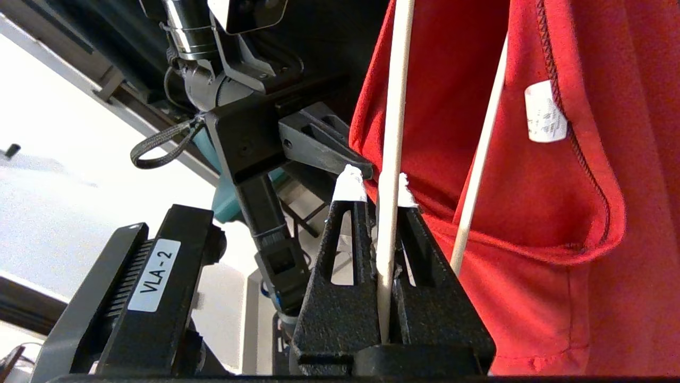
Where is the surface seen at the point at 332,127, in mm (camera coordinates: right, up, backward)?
(-6, 43, -229)

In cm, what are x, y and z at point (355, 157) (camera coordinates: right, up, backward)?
(0.8, 2.1, -20.6)

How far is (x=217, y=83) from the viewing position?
0.932 feet

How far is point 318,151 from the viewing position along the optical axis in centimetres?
22.2

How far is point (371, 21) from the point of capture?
39.0 cm

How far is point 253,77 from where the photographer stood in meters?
0.249

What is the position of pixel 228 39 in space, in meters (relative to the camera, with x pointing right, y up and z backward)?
(-0.086, 0.117, -0.260)

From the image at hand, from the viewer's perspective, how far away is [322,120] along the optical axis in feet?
0.782

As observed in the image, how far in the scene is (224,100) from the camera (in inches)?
10.99

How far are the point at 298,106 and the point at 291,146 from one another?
3.2cm

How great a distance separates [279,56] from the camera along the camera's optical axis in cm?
26.6

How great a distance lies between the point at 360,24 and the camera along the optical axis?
39.3cm

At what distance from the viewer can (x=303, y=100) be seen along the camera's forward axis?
0.831 ft
